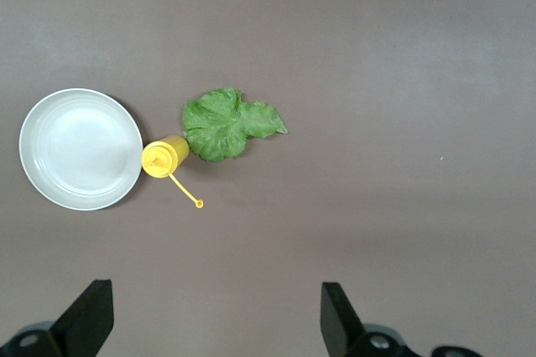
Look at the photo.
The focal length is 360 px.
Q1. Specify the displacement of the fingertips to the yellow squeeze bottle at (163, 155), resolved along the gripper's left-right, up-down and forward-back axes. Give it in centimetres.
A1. You'd move 8.8 cm to the left, 3.3 cm up and 29.2 cm forward.

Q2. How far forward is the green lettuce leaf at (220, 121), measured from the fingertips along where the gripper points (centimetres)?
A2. 42.9 cm or so.

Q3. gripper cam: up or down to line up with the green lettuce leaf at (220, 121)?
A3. Direction: up.

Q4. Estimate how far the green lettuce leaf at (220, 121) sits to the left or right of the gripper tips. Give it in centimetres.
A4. Around 2.4 cm to the left.

